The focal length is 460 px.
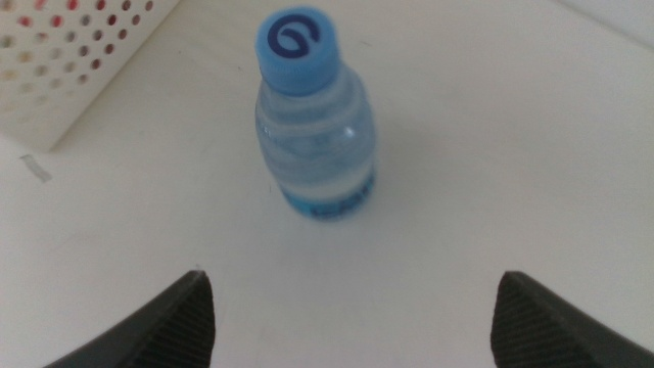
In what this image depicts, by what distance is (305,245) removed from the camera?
1.040 ft

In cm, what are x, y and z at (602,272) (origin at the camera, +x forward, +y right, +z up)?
(29.8, 17.7, -5.7)

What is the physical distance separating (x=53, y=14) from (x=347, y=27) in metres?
0.208

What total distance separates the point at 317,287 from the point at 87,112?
229 millimetres

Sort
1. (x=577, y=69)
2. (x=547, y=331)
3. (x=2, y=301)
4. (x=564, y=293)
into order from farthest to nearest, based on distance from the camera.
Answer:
1. (x=577, y=69)
2. (x=2, y=301)
3. (x=564, y=293)
4. (x=547, y=331)

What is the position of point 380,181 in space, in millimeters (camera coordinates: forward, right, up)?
(329, 38, 2)

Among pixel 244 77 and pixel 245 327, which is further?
pixel 244 77

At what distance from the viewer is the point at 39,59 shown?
11.93 inches

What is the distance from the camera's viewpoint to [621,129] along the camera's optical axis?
13.04 inches

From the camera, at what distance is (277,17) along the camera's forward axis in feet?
0.646

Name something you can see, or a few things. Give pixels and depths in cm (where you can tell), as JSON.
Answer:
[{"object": "bottle", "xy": [314, 122]}, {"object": "white perforated dustbin", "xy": [71, 61], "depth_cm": 32.4}]

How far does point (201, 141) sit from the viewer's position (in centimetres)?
35.1

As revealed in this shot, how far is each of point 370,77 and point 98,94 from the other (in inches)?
8.30

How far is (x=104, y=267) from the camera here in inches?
12.68

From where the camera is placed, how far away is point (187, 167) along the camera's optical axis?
1.129 ft

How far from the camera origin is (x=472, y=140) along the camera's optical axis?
1.101ft

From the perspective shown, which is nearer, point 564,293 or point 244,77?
point 564,293

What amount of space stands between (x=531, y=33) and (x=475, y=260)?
18.8 cm
